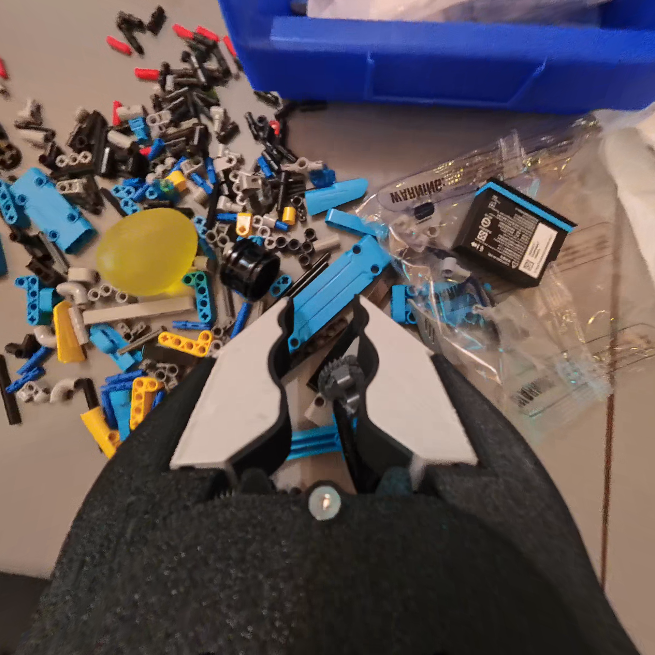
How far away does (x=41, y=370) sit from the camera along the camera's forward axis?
175 mm

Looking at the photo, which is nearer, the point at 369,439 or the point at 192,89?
the point at 369,439

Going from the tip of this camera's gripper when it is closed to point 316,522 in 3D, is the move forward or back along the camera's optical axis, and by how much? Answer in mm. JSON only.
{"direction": "back", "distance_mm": 102}

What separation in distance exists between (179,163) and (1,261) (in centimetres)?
13.4

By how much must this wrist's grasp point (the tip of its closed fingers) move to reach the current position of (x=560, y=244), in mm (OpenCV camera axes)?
(131, -32, 2)

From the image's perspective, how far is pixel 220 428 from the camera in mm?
70

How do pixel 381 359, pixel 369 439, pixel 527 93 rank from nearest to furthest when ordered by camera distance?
pixel 369 439 < pixel 381 359 < pixel 527 93

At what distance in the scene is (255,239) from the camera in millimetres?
166

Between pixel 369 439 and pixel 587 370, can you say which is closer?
pixel 369 439

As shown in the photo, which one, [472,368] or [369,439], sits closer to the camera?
[369,439]

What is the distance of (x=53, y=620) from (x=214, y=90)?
0.24 m

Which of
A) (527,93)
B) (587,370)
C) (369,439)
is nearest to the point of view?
(369,439)

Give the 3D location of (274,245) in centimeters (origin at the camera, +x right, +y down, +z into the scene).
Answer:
(-3.3, -5.1, 16.9)

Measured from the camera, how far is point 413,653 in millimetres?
36

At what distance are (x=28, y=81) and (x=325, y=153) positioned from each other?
0.685 feet

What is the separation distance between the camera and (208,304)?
0.547ft

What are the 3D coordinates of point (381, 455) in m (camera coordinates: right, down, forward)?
(0.014, 0.033, 0.070)

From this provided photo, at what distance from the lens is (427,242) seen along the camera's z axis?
156 mm

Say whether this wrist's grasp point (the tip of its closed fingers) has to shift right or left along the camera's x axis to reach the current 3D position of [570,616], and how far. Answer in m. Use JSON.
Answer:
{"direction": "right", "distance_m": 0.035}

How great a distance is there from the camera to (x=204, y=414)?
0.240 ft

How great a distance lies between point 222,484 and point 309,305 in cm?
11.3

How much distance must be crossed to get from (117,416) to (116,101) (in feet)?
0.66

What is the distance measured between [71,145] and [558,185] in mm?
308

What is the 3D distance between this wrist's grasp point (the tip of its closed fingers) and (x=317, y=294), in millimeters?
14

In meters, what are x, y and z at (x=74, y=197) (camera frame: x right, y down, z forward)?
(-0.163, -0.084, 0.177)

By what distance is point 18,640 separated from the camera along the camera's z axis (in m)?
0.15

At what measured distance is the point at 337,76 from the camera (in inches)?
5.46
